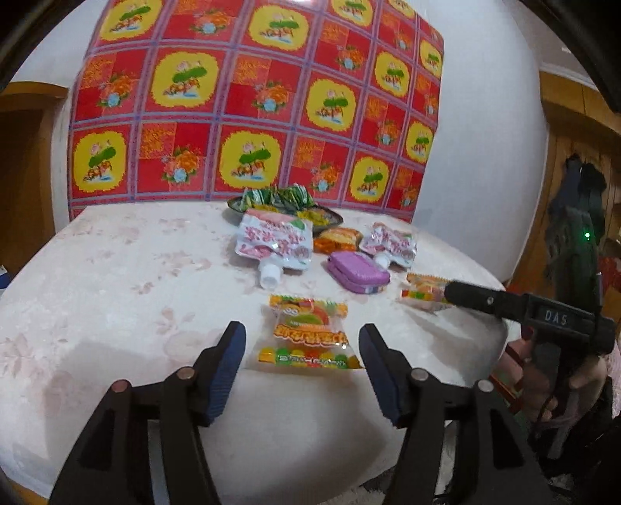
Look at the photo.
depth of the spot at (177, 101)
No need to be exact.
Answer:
Around 0.29 meters.
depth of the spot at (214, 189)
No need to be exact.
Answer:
Around 0.41 meters.
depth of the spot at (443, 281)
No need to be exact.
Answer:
Around 0.20 meters.
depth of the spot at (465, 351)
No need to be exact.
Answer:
Around 0.15 meters.
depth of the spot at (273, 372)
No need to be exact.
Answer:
Around 0.12 meters.
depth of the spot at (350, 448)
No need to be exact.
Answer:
Around 0.08 meters.
